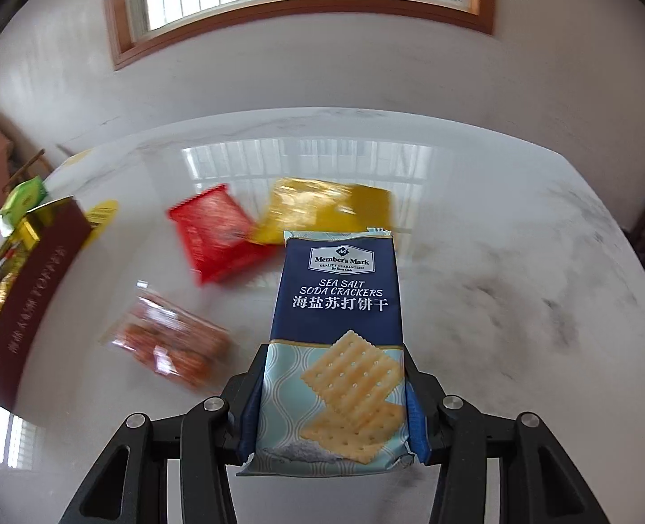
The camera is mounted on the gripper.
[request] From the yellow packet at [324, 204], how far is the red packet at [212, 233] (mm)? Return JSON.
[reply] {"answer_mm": 83}
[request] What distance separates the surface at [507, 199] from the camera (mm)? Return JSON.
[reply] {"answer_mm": 232}
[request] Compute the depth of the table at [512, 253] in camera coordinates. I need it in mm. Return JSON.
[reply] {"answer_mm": 182}
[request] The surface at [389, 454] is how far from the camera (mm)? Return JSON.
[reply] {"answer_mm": 78}
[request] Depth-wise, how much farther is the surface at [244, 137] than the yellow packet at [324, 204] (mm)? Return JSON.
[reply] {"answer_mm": 157}
